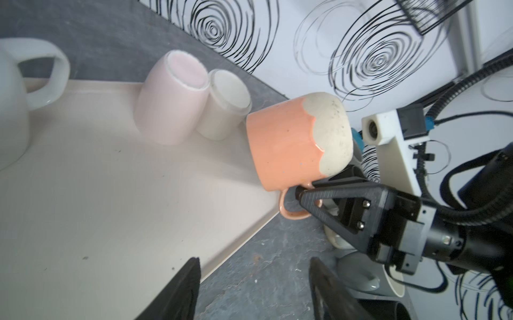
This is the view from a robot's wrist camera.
Does the mug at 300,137 sit sideways between the pink cup and the image's left edge? No
Which of the image's two halves, left or right, should you print if you want the pink cup in the print? Left
With the gripper at the image centre, which of its sides is more likely to bump the tray at 115,204, right or left? Left
